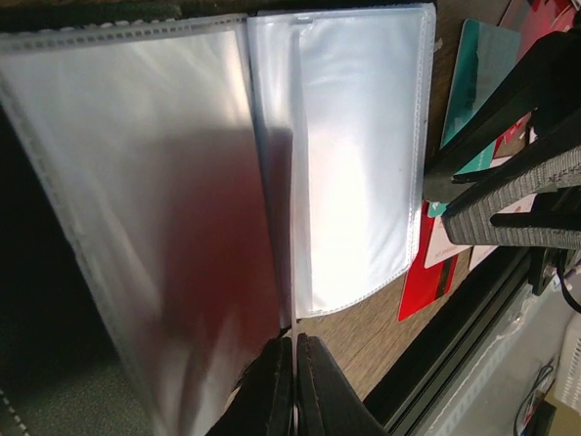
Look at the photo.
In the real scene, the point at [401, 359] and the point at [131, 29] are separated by 22.5 cm, point to point.
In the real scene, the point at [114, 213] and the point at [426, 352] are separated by 23.3 cm, point to point.
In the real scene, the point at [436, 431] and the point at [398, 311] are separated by 17.2 cm, point to point.
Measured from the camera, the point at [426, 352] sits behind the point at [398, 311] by 5.5 cm.
